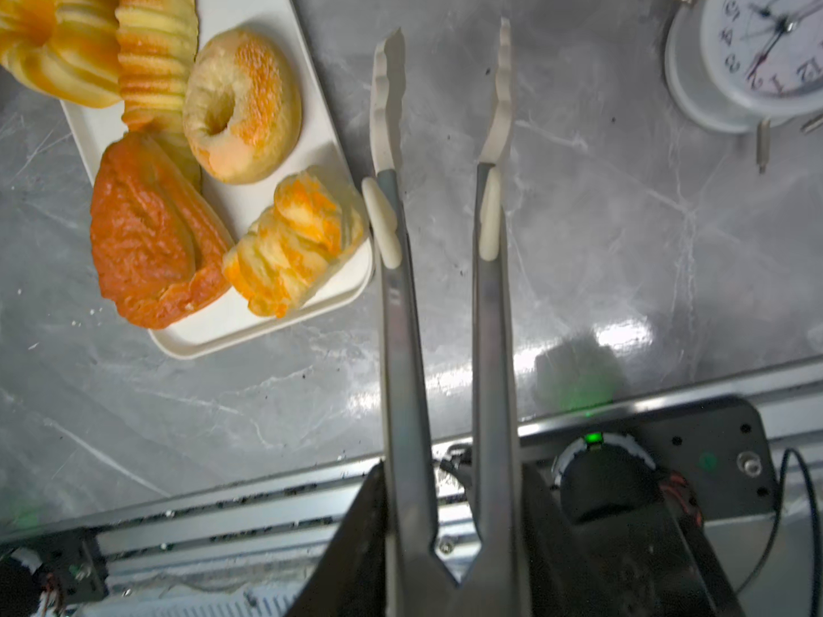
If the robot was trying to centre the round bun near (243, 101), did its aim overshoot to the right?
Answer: yes
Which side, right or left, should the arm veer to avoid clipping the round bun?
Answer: right
